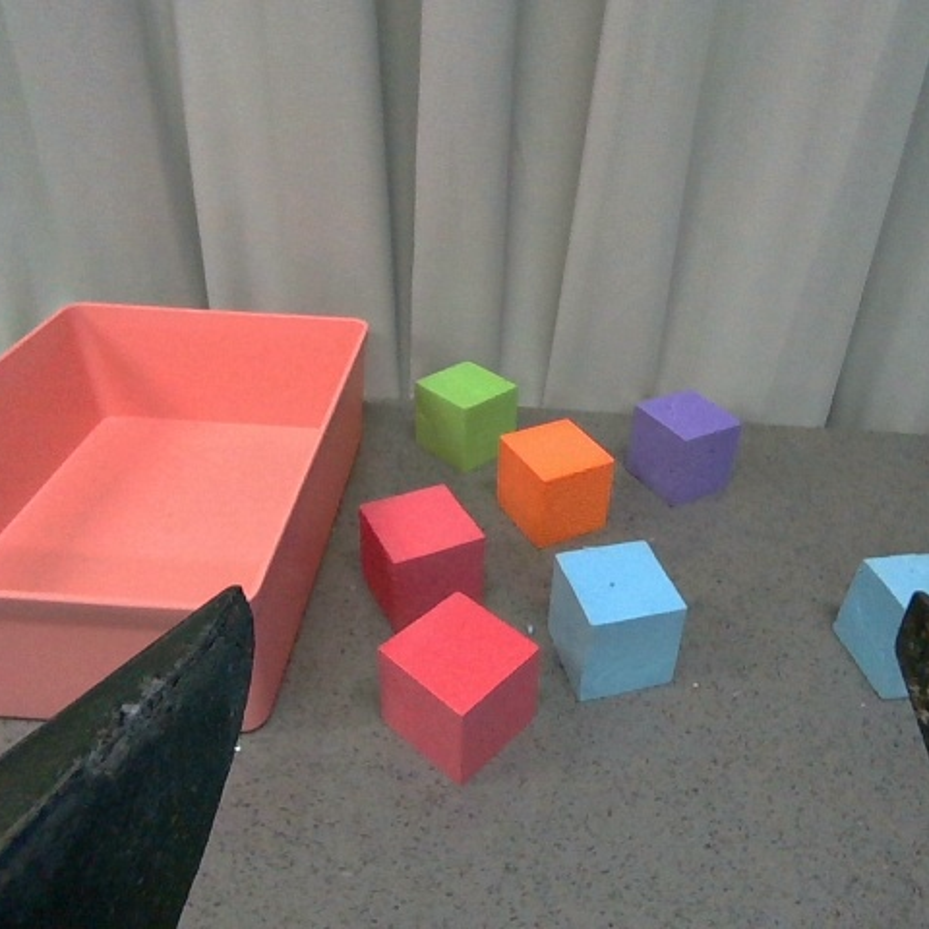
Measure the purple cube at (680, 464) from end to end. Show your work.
Real size ≈ 9.4 cm
Edges: (674, 505), (691, 392)
Size in pixels = √((691 − 674)² + (505 − 392)²) = 114 px
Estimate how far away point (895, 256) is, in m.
0.655
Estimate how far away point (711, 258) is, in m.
0.654
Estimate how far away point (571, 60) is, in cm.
58.1
